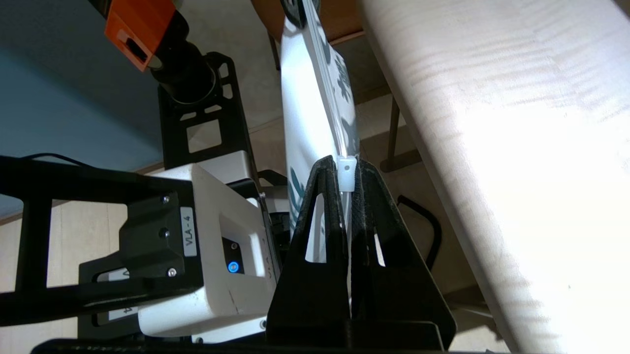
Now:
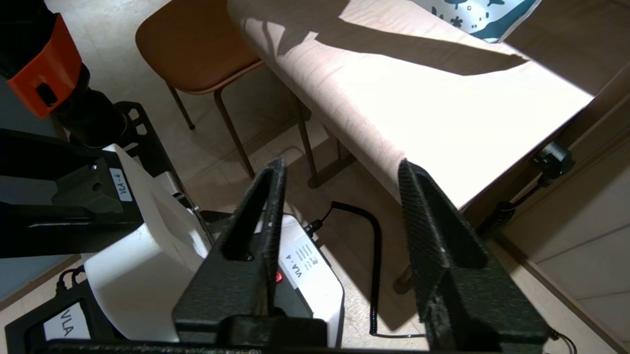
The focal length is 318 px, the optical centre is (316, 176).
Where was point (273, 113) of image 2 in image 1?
[365, 75]
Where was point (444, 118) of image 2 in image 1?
[607, 255]
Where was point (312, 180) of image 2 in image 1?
[386, 163]
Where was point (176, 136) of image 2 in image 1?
[261, 74]
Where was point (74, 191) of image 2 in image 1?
[140, 229]
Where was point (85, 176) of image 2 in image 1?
[155, 211]
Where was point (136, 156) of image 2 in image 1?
[216, 121]
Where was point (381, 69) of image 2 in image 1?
[537, 146]
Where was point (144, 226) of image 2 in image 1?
[203, 290]
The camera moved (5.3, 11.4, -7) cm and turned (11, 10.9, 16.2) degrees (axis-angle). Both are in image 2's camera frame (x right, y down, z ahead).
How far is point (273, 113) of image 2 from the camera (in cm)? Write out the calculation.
In image 1: (365, 75)
Lens distortion: small
With the camera's turn undone = (365, 75) rotated by (-11, -10.9, -16.2) degrees = (284, 138)
Disparity in y = 138 - 113 = 25 px
Pixels from centre = 138 - 176 = -38 px
Depth = (focal length * move down - pixels from centre * move ahead) / disparity = (318 * 11.4 - (-38) * (-7)) / 25 = (3625.2 - 266) / 25 = 3359.2 / 25 = 134.4 cm
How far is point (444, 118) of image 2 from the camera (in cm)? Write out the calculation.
In image 1: (607, 255)
Lens distortion: small
With the camera's turn undone = (607, 255) rotated by (-11, -10.9, -16.2) degrees = (537, 236)
Disparity in y = 236 - 118 = 118 px
Pixels from centre = 236 - 176 = 60 px
Depth = (focal length * move down - pixels from centre * move ahead) / disparity = (318 * 11.4 - 60 * (-7)) / 118 = (3625.2 - (-420)) / 118 = 4045.2 / 118 = 34.3 cm
